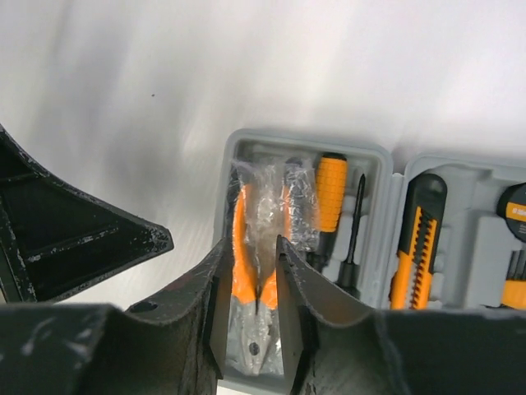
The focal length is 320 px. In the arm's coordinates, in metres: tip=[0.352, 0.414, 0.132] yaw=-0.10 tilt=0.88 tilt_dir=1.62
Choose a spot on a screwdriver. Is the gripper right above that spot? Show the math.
Screwdriver: pixel (329, 193)
Where the gripper would land: (277, 227)
Error right in the image ≈ 0.038 m
Error up in the image ≈ 0.025 m
Image right, in the arm's axes = (cos(yaw), sin(yaw)) = (cos(-0.10), sin(-0.10)) = (0.995, -0.100)
Image up, in the arm's axes = (-sin(yaw), cos(yaw)) = (0.100, 0.995)
Move = error right × image right + error up × image up = 0.038 × (0.995, -0.100) + 0.025 × (0.100, 0.995) = (0.040, 0.021) m
Goal = tip + move = (0.352, 0.414) + (0.040, 0.021) = (0.392, 0.435) m
Distance to move = √(0.040² + 0.021²) = 0.045 m
Lined up (within 0.02 m)? 0.045 ≥ 0.02, so no
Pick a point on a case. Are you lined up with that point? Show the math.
Case: pixel (226, 181)
Where the gripper would land: (277, 227)
Error right in the image ≈ -0.039 m
Error up in the image ≈ 0.033 m
Image right, in the arm's axes = (cos(yaw), sin(yaw)) = (cos(-0.10), sin(-0.10)) = (0.995, -0.100)
Image up, in the arm's axes = (-sin(yaw), cos(yaw)) = (0.100, 0.995)
Move = error right × image right + error up × image up = -0.039 × (0.995, -0.100) + 0.033 × (0.100, 0.995) = (-0.036, 0.037) m
Goal = tip + move = (0.352, 0.414) + (-0.036, 0.037) = (0.316, 0.451) m
Distance to move = √((-0.036)² + 0.037²) = 0.052 m
Lined up (within 0.02 m)? 0.052 ≥ 0.02, so no
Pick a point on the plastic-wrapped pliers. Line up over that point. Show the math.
Plastic-wrapped pliers: pixel (261, 197)
Where the gripper would land: (277, 227)
Error right in the image ≈ -0.011 m
Error up in the image ≈ 0.022 m
Image right, in the arm's axes = (cos(yaw), sin(yaw)) = (cos(-0.10), sin(-0.10)) = (0.995, -0.100)
Image up, in the arm's axes = (-sin(yaw), cos(yaw)) = (0.100, 0.995)
Move = error right × image right + error up × image up = -0.011 × (0.995, -0.100) + 0.022 × (0.100, 0.995) = (-0.009, 0.023) m
Goal = tip + move = (0.352, 0.414) + (-0.009, 0.023) = (0.343, 0.437) m
Distance to move = √((-0.009)² + 0.023²) = 0.025 m
Lined up already (within 0.02 m)? 0.025 ≥ 0.02, so no
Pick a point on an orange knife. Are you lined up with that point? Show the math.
Orange knife: pixel (416, 248)
Where the gripper would land: (277, 227)
Error right in the image ≈ 0.098 m
Error up in the image ≈ -0.013 m
Image right, in the arm's axes = (cos(yaw), sin(yaw)) = (cos(-0.10), sin(-0.10)) = (0.995, -0.100)
Image up, in the arm's axes = (-sin(yaw), cos(yaw)) = (0.100, 0.995)
Move = error right × image right + error up × image up = 0.098 × (0.995, -0.100) + (-0.013) × (0.100, 0.995) = (0.096, -0.023) m
Goal = tip + move = (0.352, 0.414) + (0.096, -0.023) = (0.448, 0.391) m
Distance to move = √(0.096² + (-0.023)²) = 0.099 m
Lined up (within 0.02 m)? 0.099 ≥ 0.02, so no
